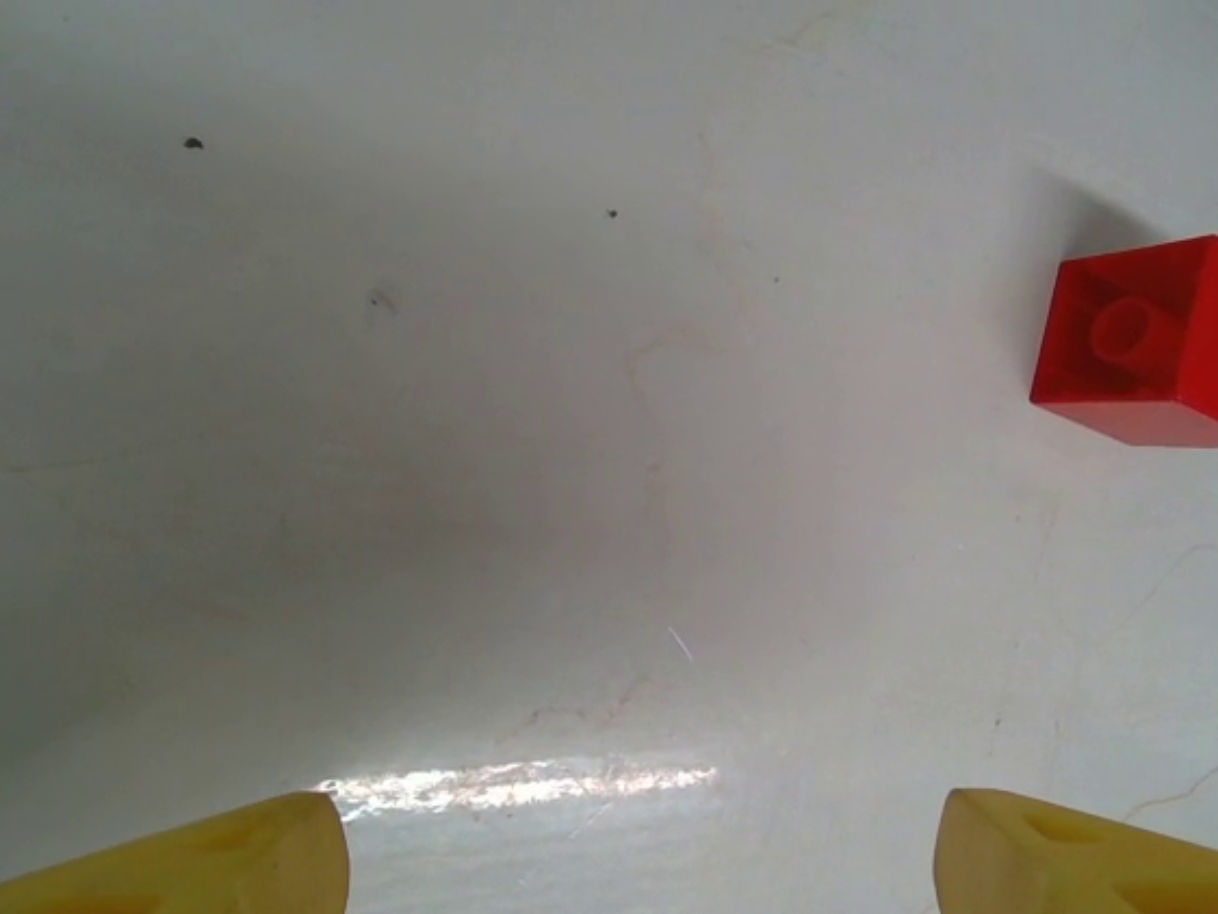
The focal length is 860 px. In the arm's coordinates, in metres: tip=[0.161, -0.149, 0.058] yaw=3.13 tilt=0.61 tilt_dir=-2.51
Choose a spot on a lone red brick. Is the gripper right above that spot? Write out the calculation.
Lone red brick: pixel (1167, 345)
Spot straight below the gripper: (495, 718)
Error right in the picture ≈ 0.124 m
Error up in the picture ≈ 0.059 m
Picture right, in the arm's axes = (cos(yaw), sin(yaw)) = (cos(3.13), sin(3.13)) = (-1.000, 0.012)
Picture up, in the arm's axes = (-sin(yaw), cos(yaw)) = (-0.012, -1.000)
Move = error right × picture right + error up × picture up = 0.124 × (-1.000, 0.012) + 0.059 × (-0.012, -1.000) = (-0.125, -0.058) m
Target = tip + move = (0.161, -0.149) + (-0.125, -0.058) = (0.036, -0.207) m
Length of the move = √((-0.125)² + (-0.058)²) = 0.138 m
Lined up (within 0.02 m)? 0.138 ≥ 0.02, so no
